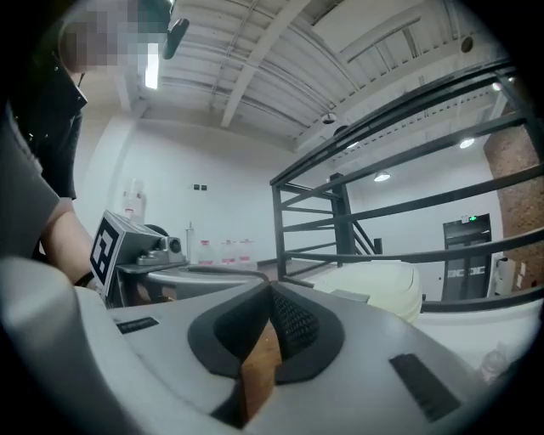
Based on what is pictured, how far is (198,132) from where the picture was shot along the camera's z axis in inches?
87.24

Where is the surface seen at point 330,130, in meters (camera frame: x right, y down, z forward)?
(1.551, -2.273, 2.884)

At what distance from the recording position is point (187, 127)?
2.104m

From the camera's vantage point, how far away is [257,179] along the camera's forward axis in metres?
2.723

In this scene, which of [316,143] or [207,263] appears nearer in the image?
[207,263]

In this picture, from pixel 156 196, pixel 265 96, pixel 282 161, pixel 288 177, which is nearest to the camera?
pixel 288 177

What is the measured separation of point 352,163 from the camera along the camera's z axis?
4429 mm

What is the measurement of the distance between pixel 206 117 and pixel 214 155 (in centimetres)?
105.9

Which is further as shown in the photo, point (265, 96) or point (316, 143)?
point (316, 143)

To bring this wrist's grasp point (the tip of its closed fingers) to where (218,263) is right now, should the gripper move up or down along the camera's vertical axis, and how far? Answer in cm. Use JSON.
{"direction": "down", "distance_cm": 70.4}

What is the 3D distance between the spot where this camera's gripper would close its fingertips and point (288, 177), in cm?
94.2

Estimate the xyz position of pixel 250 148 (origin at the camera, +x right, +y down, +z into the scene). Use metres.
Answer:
(-0.500, -1.582, 2.788)

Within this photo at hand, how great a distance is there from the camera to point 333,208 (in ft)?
5.299

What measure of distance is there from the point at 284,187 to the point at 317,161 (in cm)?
44.3

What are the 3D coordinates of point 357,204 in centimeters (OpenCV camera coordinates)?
(341.4, -46.2, 458.3)

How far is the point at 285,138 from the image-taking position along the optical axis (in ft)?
11.349

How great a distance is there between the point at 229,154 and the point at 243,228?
1587mm

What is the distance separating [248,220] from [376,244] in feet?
9.972

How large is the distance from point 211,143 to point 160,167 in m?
1.120

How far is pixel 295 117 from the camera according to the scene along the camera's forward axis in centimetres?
277.7

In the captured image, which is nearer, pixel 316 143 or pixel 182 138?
pixel 182 138

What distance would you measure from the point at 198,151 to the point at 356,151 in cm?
512.6

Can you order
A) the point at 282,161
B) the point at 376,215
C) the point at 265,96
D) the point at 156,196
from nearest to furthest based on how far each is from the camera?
1. the point at 376,215
2. the point at 156,196
3. the point at 265,96
4. the point at 282,161

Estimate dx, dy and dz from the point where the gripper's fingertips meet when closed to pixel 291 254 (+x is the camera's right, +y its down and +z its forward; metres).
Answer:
(0.156, 0.231, 0.814)

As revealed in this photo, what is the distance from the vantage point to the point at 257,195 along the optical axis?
264.4 centimetres

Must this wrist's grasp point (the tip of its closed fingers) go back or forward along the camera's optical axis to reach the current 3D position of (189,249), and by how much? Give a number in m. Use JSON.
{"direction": "forward", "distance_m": 1.692}

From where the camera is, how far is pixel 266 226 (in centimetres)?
261.1
